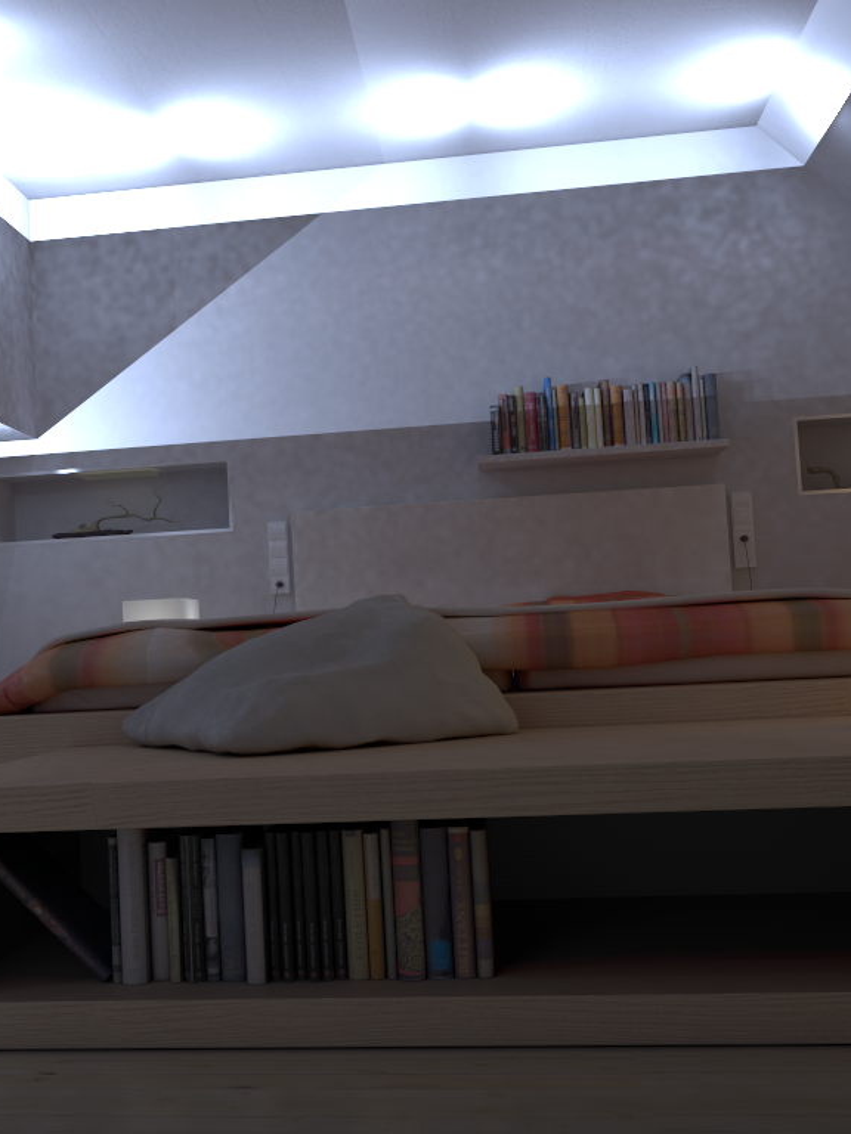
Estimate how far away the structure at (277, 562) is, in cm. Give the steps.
Edges: (277, 521), (279, 594)
Actual span ≈ 29.5 cm
Span in the image = √((279 − 277)² + (594 − 521)²) = 73 px
Focal length ≈ 1310 px
Depth = focal length × actual span / span in the image = 1310 × 29.5 / 73 = 529.4 cm
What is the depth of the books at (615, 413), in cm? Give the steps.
Edges: (606, 381), (616, 445)
Actual span ≈ 24.6 cm
Span in the image = √((616 − 606)² + (445 − 381)²) = 65 px
Depth = focal length × actual span / span in the image = 1310 × 24.6 / 65 = 495.8 cm
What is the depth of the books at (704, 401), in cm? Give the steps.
Edges: (695, 368), (700, 438)
Actual span ≈ 26.1 cm
Span in the image = √((700 − 695)² + (438 − 368)²) = 70 px
Depth = focal length × actual span / span in the image = 1310 × 26.1 / 70 = 488.4 cm
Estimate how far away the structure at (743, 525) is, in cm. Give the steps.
Edges: (741, 491), (746, 568)
Actual span ≈ 29.5 cm
Span in the image = √((746 − 741)² + (568 − 491)²) = 77 px
Depth = focal length × actual span / span in the image = 1310 × 29.5 / 77 = 501.9 cm
